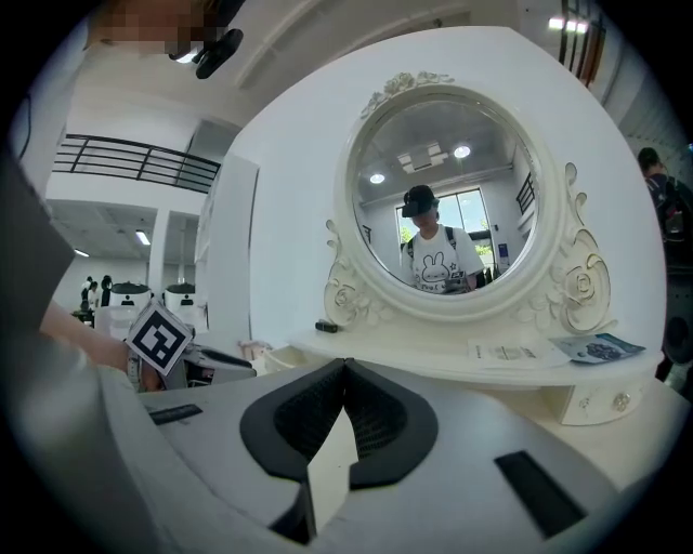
Length of the straight line joining the surface at (308, 200) and the surface at (282, 331)? Give it in m. -> ~0.562 meters
Quick one: depth of the surface at (370, 339)? Give it in m. -> ~0.380 meters
which is deeper the surface at (308, 200) or the surface at (217, 241) -> The surface at (217, 241)
The surface at (302, 320) — depth? Give it in m. -> ~0.582 meters
Guess how far the surface at (282, 331) is from the lens. Give it in m. -> ~0.679 meters
